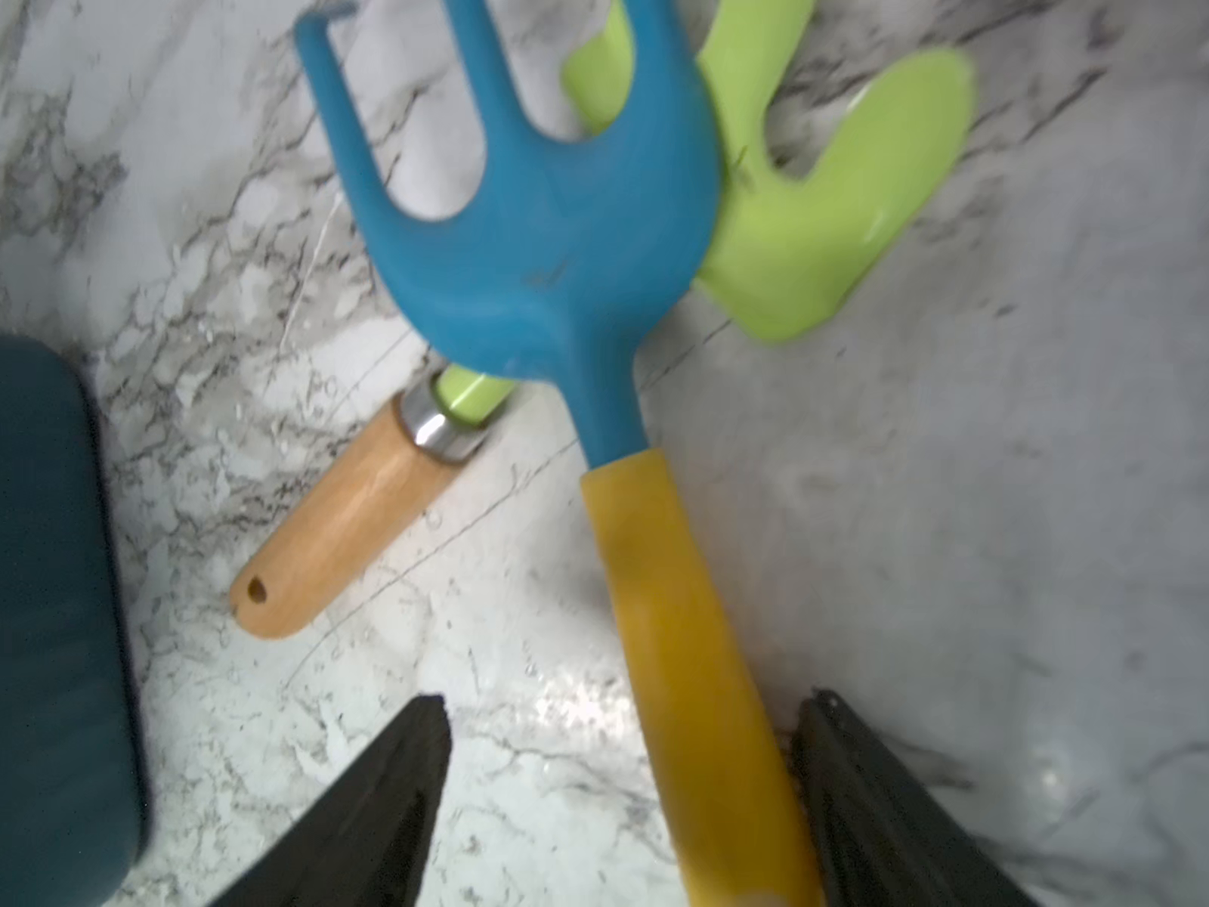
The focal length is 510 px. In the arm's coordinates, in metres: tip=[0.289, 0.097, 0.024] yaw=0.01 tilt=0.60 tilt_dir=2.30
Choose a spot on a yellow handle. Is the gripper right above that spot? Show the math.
Yellow handle: pixel (728, 801)
Spot straight below the gripper: (659, 683)
Gap right in the image: about 0.021 m
Gap up in the image: about -0.002 m
Image right, in the arm's axes = (cos(yaw), sin(yaw)) = (cos(0.01), sin(0.01)) = (1.000, 0.010)
Image up, in the arm's axes = (-sin(yaw), cos(yaw)) = (-0.010, 1.000)
Move = gap right * image right + gap up * image up = 0.021 * (1.000, 0.010) + (-0.002) * (-0.010, 1.000) = (0.021, -0.002) m
New position = tip + move = (0.289, 0.097) + (0.021, -0.002) = (0.310, 0.095) m
Length of the move = sqrt(0.021^2 + (-0.002)^2) = 0.021 m
Lined up (within 0.02 m)? 0.021 >= 0.02, so no
